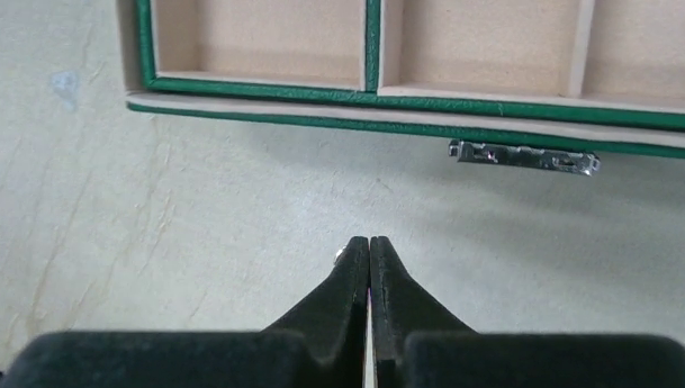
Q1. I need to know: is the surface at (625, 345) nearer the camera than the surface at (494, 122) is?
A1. yep

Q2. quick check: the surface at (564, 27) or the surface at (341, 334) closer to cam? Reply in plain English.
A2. Of the surface at (564, 27) and the surface at (341, 334), nearest the camera position is the surface at (341, 334).

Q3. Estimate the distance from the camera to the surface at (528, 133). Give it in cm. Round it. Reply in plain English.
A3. The surface at (528, 133) has a depth from the camera of 11 cm.

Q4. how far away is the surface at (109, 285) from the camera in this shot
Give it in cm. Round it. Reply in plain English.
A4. The range from the camera to the surface at (109, 285) is 25 cm.

